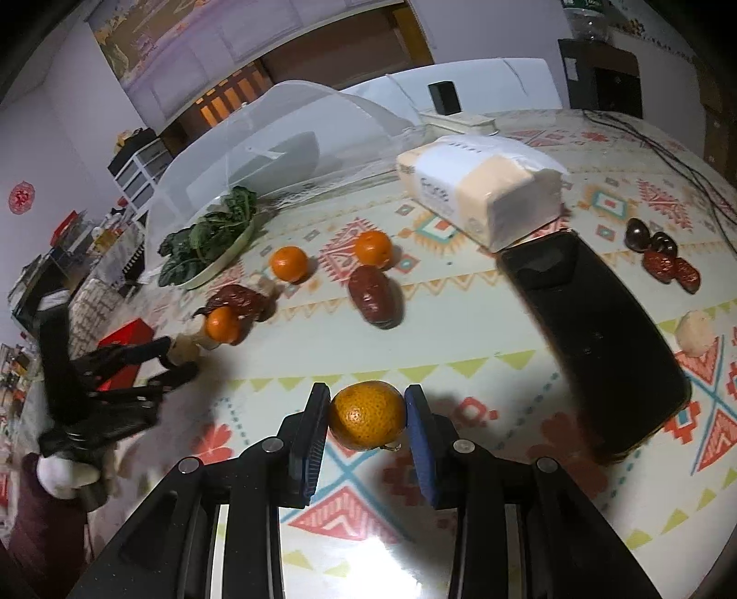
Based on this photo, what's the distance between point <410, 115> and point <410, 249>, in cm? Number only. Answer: 68.1
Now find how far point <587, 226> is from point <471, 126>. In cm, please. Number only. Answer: 28.2
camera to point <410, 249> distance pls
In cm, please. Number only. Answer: 24.1
